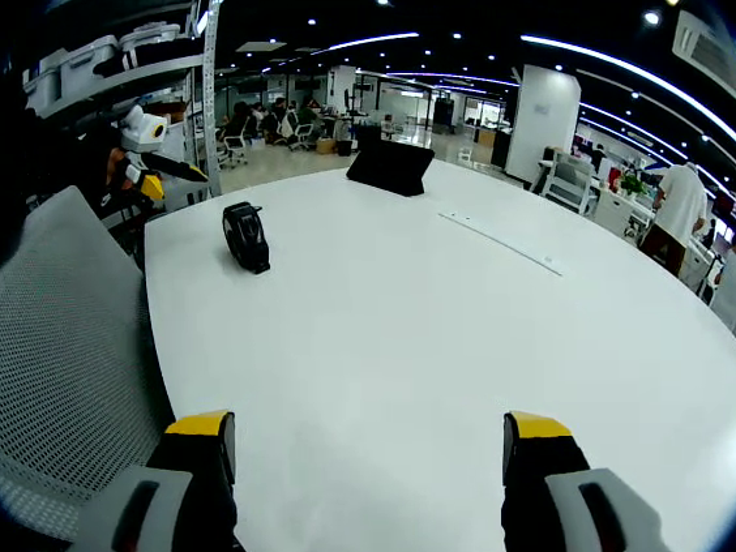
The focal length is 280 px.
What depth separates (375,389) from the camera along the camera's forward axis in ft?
0.78

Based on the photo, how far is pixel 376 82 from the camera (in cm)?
533.6

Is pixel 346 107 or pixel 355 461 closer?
pixel 355 461

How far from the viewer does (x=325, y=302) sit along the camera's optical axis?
1.090 ft

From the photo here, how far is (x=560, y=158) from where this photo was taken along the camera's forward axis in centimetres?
222.0

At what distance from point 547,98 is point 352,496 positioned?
5.93 metres

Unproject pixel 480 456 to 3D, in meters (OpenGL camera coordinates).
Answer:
(0.096, -0.150, -0.183)

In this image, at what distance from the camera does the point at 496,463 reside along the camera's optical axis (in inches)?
6.89

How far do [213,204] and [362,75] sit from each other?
6642 mm

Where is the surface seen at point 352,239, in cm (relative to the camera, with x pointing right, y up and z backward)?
(-2.5, 6.3, -47.0)

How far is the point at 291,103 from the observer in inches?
203.43

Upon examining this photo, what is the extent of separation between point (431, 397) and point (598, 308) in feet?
1.23

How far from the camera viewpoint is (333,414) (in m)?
0.21

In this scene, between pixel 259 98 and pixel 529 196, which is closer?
pixel 529 196

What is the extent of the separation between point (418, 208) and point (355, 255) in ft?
0.88

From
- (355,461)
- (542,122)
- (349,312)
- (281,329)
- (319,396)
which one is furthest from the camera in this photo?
(542,122)

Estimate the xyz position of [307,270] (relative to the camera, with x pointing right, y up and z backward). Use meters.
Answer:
(-0.085, 0.008, -0.384)

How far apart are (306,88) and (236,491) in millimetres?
7160

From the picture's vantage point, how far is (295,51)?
4688 mm

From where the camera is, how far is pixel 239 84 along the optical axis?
480.0 centimetres

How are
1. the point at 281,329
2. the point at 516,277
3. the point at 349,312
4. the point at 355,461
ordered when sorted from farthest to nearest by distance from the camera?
the point at 516,277 > the point at 349,312 > the point at 281,329 > the point at 355,461

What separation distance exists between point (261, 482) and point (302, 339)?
154 millimetres
